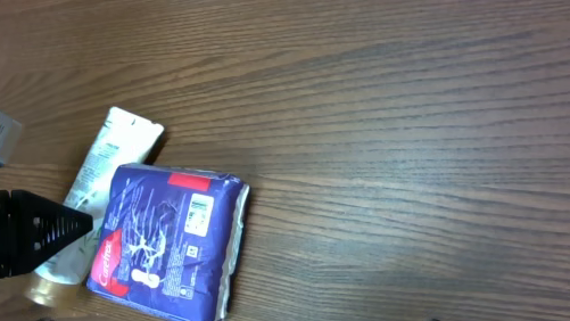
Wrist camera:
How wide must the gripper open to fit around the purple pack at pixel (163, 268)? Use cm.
about 12.4 centimetres
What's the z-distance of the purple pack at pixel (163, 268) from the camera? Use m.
about 0.305 metres
